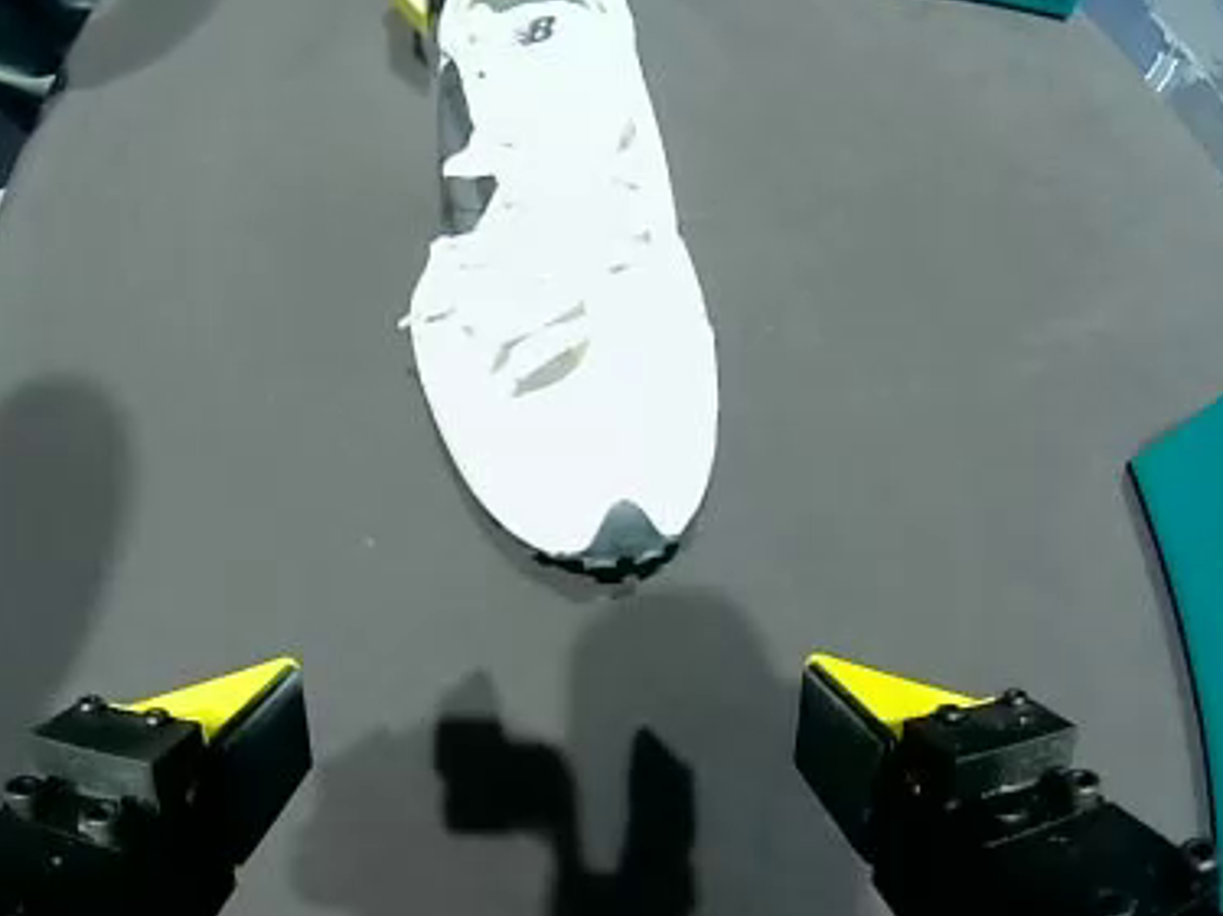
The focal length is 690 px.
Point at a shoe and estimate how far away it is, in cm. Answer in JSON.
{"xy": [559, 262], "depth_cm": 22.0}
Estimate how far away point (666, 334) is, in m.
0.21
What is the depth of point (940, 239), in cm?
31.5
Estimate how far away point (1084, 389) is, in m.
0.28
